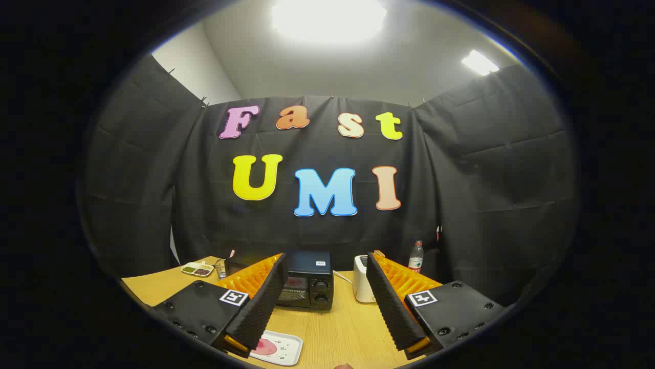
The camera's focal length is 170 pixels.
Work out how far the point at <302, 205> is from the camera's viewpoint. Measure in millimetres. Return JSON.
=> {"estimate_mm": 940}
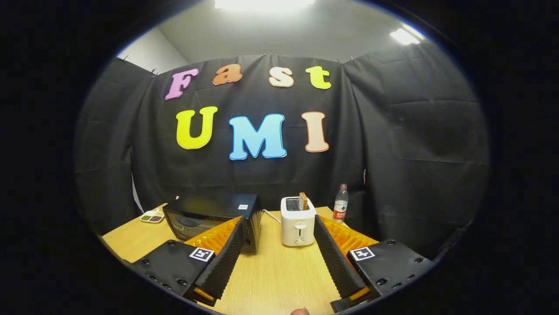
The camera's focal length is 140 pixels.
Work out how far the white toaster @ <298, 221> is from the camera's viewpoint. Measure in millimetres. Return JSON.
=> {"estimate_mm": 417}
